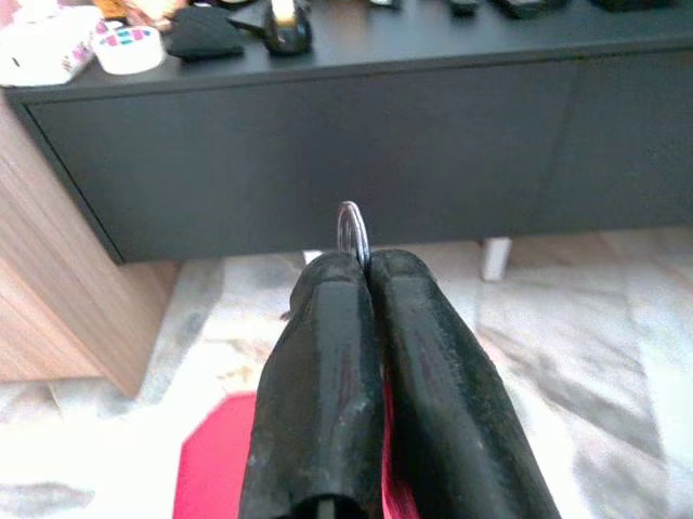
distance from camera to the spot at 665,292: 927 millimetres
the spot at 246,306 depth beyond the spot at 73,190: 309 millimetres
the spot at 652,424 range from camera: 751 millimetres
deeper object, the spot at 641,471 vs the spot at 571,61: the spot at 641,471
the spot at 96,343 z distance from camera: 750 millimetres
